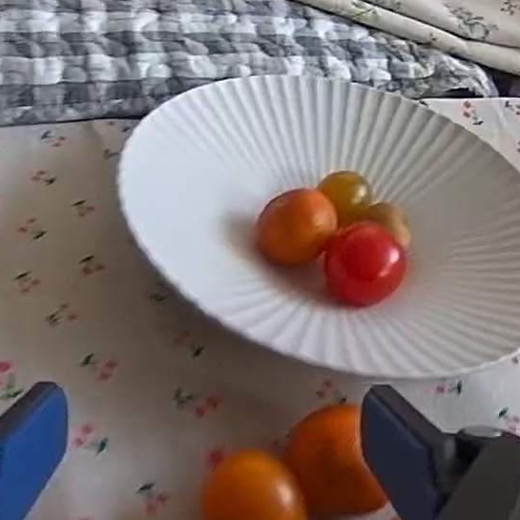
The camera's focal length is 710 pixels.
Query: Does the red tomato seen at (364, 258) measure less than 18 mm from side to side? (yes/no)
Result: No.
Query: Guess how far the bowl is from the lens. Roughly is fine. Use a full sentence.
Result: Looking through the camera, the bowl is about 352 mm away.
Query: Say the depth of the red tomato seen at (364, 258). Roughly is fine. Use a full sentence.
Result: Looking through the camera, the red tomato seen at (364, 258) is about 307 mm away.
